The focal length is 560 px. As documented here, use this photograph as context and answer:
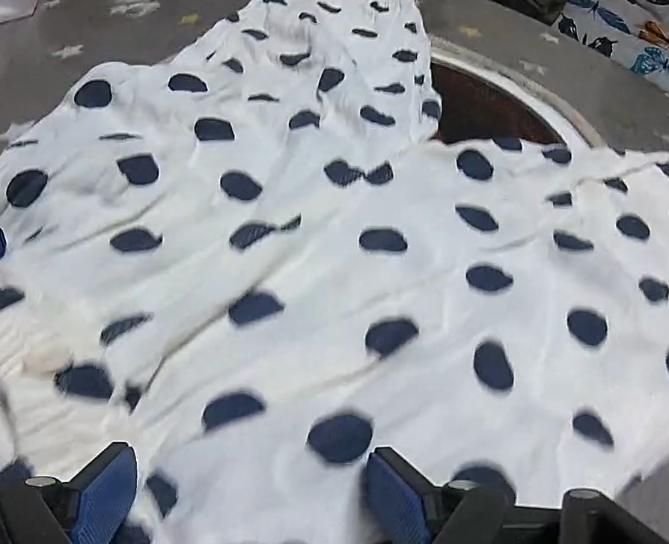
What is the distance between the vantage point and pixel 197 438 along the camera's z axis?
17.1cm

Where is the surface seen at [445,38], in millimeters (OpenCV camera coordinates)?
(118, -236, 523)

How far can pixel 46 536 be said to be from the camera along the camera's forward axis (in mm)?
67

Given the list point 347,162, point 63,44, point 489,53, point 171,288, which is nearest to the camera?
point 171,288

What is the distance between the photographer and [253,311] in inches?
8.58

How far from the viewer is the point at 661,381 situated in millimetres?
224

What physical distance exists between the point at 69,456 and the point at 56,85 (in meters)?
0.34

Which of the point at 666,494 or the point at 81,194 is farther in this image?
the point at 81,194

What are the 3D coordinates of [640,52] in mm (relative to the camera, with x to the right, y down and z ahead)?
(950, -680, 1422)

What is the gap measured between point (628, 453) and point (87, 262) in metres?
0.24

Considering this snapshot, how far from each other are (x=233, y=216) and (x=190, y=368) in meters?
0.10

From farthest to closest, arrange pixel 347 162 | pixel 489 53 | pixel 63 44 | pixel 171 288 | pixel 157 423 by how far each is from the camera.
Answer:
pixel 489 53
pixel 63 44
pixel 347 162
pixel 171 288
pixel 157 423

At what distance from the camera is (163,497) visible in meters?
0.16

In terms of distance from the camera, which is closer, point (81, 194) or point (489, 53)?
point (81, 194)

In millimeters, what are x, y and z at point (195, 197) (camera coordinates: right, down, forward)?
(-67, -37, 264)

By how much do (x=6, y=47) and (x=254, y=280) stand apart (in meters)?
0.41

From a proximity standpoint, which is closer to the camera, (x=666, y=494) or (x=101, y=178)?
(x=666, y=494)

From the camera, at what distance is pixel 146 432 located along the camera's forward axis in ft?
0.56

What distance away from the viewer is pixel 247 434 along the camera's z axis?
171 mm

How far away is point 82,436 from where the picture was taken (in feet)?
0.52

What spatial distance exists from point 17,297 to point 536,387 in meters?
0.22

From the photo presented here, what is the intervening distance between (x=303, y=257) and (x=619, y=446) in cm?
15.8

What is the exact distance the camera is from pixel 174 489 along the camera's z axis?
16.0cm
